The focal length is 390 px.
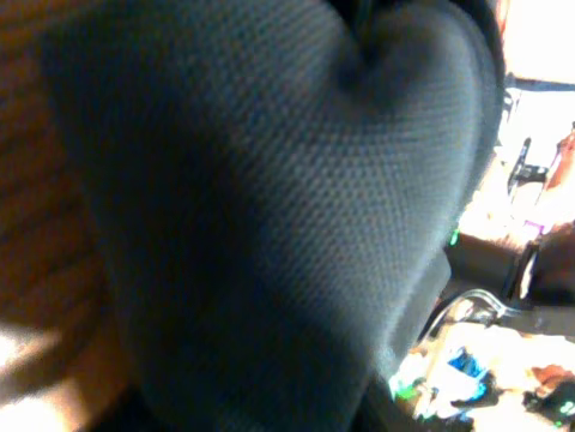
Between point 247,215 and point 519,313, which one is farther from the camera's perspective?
point 519,313

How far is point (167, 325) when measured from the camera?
62 millimetres

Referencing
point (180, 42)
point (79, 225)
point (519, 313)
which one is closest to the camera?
point (180, 42)

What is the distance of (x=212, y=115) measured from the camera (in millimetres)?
52

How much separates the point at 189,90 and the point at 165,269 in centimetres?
2.8

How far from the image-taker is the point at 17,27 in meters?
0.06

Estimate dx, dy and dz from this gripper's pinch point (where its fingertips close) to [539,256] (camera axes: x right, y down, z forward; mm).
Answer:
(219, 0, 246)

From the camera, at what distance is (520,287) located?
0.34 metres

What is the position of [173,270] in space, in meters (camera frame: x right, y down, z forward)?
(-0.018, 0.009, 0.060)

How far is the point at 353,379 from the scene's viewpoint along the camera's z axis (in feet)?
0.20

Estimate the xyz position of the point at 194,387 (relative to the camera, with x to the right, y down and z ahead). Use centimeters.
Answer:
(-1.5, 2.7, 6.1)

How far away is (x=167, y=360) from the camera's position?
6.2 centimetres

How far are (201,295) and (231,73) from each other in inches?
1.30

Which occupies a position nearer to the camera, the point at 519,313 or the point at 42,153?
the point at 42,153

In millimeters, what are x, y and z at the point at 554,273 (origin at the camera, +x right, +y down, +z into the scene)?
(209, 45, 321)

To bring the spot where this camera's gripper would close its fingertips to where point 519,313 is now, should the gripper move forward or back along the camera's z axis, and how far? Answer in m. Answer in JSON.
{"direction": "forward", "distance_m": 0.241}

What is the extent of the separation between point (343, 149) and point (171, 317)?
37mm

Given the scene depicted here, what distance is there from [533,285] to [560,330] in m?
0.04

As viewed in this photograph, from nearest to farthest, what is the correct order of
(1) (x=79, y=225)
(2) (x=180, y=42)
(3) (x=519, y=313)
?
(2) (x=180, y=42)
(1) (x=79, y=225)
(3) (x=519, y=313)

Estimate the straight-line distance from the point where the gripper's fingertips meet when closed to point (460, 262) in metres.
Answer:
0.32

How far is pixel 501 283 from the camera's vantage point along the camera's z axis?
351 mm

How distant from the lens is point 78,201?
0.241ft

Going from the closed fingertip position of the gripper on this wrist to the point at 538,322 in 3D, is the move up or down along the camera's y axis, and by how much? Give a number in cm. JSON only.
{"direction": "down", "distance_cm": 5.2}

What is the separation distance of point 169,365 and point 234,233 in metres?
0.03

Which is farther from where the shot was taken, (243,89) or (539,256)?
(539,256)

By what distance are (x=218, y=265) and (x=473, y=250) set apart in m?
0.36

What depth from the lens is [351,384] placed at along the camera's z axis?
0.204 ft
